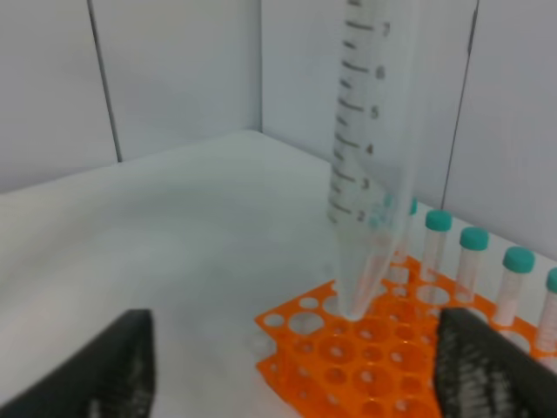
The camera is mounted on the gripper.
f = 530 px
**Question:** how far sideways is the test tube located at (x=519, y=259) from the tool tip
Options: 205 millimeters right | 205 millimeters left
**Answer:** 205 millimeters right

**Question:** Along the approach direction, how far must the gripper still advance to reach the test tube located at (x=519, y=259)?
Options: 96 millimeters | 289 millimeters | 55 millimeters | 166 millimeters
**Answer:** 289 millimeters

